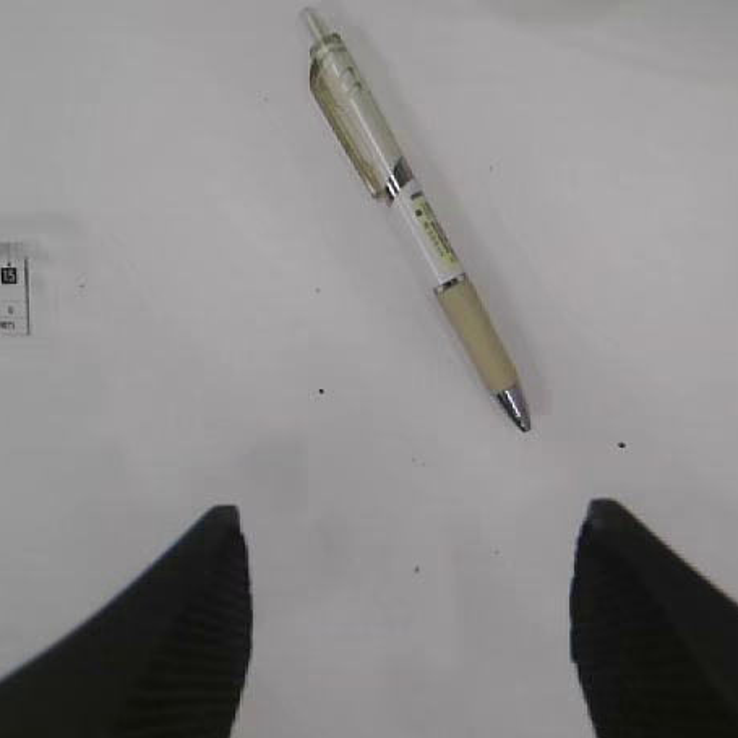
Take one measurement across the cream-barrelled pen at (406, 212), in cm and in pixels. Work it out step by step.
Real size ≈ 13.9 cm
Edge pixels: (313, 41), (526, 431)
Apparent size = √((526 − 313)² + (431 − 41)²) = 444 px
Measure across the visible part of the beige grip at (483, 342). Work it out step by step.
Real size ≈ 3.7 cm
Edge pixels: (452, 286), (508, 388)
Apparent size = √((508 − 452)² + (388 − 286)²) = 116 px
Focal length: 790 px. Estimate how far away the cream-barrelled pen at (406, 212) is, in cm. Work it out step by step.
Distance from the camera = focal length × real size ÷ apparent size = 790 × 13.9 ÷ 444 = 24.7 cm
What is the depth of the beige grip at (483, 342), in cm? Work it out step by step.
Distance from the camera = focal length × real size ÷ apparent size = 790 × 3.7 ÷ 116 = 25.2 cm
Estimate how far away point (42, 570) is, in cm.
26.8
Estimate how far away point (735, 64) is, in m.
0.255
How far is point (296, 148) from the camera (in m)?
0.256
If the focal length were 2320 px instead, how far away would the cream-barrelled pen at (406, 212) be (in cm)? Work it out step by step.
Distance from the camera = focal length × real size ÷ apparent size = 2320 × 13.9 ÷ 444 = 72.6 cm
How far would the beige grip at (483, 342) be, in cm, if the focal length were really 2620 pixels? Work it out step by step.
Distance from the camera = focal length × real size ÷ apparent size = 2620 × 3.7 ÷ 116 = 83.6 cm
